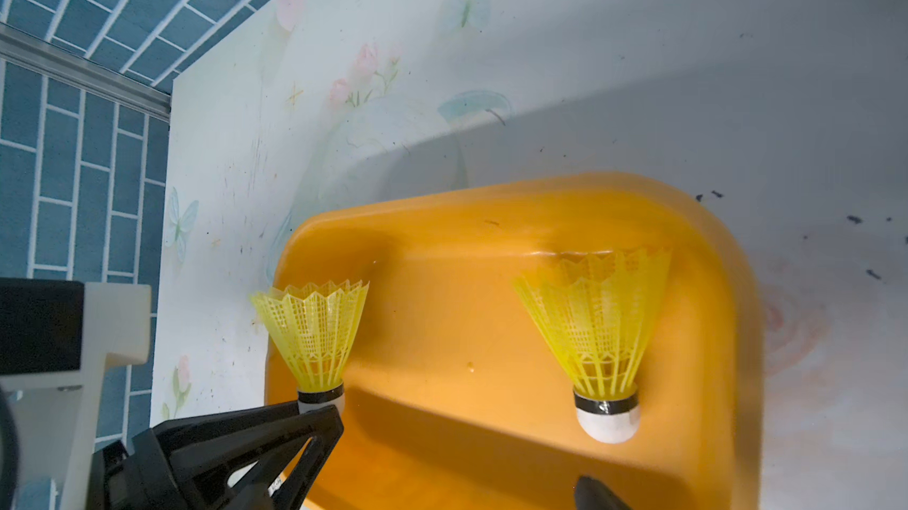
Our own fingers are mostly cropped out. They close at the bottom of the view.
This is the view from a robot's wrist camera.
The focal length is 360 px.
The neon shuttlecock at (591, 301) sits ten centimetres from the gripper's fingertips.
